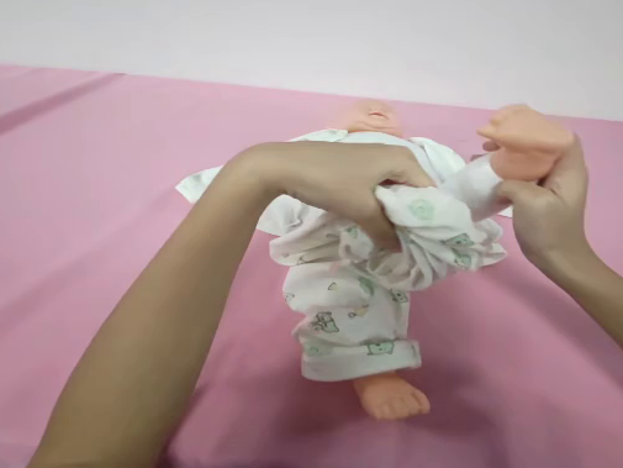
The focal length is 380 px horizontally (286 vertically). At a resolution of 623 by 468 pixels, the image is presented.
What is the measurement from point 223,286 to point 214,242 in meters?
0.040

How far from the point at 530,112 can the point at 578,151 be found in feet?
0.180

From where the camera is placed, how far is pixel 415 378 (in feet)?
1.032

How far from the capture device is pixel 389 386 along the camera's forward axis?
0.274 m

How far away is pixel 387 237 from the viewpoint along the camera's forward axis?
237 millimetres

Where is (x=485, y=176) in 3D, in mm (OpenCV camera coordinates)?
(125, -53, 263)

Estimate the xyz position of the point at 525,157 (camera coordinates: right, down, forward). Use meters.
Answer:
(0.136, -0.063, 0.228)

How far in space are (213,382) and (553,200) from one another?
10.94 inches

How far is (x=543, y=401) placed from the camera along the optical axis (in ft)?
1.015

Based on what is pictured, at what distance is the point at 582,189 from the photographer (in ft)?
0.757

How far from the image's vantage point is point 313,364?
0.288 m

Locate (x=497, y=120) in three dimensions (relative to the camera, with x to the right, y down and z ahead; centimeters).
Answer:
(11.3, -9.0, 21.4)

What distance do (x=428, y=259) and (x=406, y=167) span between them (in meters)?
0.075

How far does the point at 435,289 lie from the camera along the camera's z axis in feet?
1.253

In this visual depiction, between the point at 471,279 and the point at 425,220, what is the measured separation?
0.219 m

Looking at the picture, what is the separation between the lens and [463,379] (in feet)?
1.036

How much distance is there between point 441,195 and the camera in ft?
0.694
